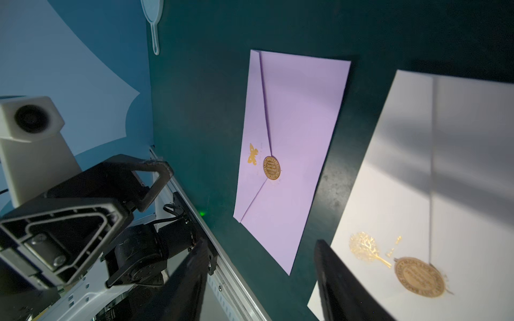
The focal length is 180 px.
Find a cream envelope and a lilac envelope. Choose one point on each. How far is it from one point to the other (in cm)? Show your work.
Cream envelope: pixel (432, 191), depth ≈ 10.9 cm
Lilac envelope: pixel (295, 89), depth ≈ 16.4 cm
Offset across the image ≈ 10.3 cm
Depth offset = 16.4 − 10.9 = 5.5 cm
Straight-line distance = √(offset across the image² + depth offset²) = √(10.3² + 5.5²) = 11.7 cm
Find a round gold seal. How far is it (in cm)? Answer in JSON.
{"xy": [270, 164], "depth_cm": 20.5}
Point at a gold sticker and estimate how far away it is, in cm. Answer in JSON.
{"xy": [418, 275], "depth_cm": 12.2}
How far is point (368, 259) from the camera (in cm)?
14.4
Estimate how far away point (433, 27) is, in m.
0.10
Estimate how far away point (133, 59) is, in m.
0.45
